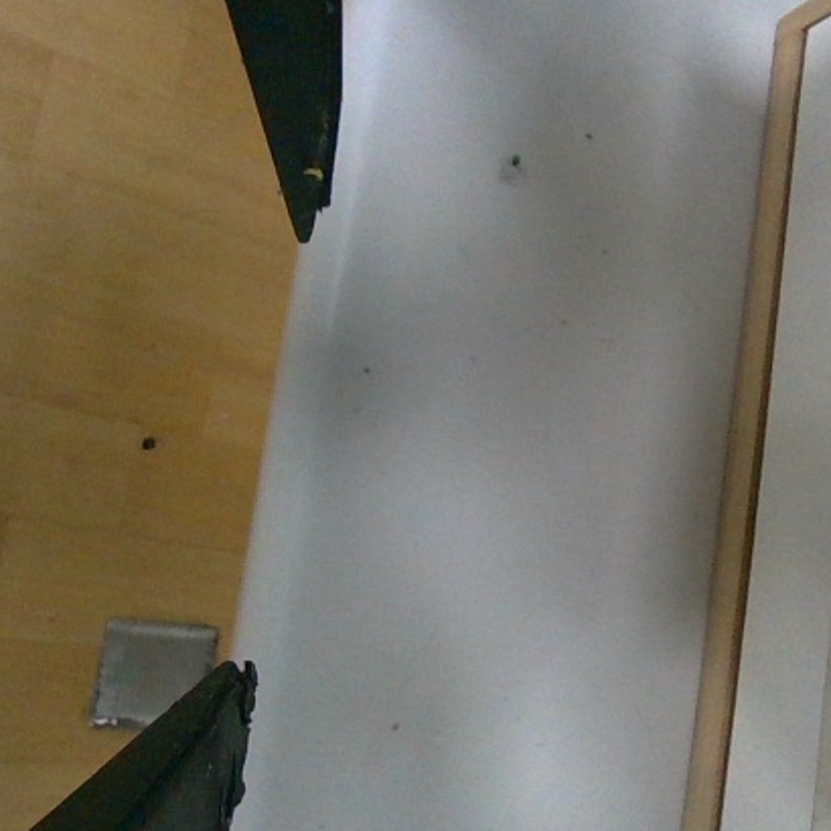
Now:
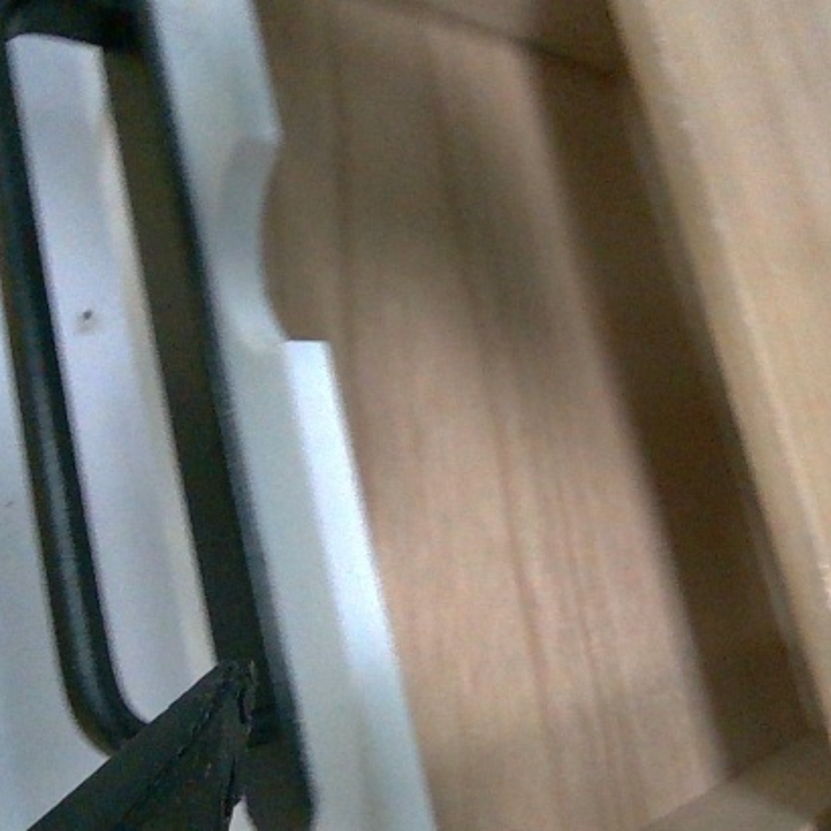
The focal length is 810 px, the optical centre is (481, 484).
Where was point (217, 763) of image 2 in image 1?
on the gripper
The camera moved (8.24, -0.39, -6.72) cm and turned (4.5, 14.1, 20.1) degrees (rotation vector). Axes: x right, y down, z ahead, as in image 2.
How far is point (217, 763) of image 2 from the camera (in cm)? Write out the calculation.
Match in image 1: it moves with the camera, so can't triangulate
Estimated depth ≈ 9.0 cm
